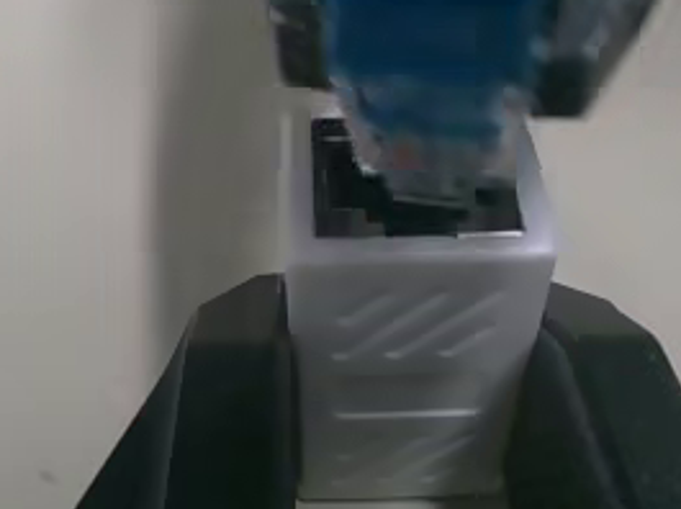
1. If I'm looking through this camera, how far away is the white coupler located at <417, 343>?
8.1cm
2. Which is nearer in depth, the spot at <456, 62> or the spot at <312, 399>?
the spot at <456, 62>
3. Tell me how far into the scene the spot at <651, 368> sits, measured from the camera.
7.6cm
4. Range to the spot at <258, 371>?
7.5cm
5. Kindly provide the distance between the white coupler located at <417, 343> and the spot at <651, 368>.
1.8cm
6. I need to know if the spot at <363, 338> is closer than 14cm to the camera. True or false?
true
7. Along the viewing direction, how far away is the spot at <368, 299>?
7.8cm
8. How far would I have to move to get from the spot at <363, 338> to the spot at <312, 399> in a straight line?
0.9cm
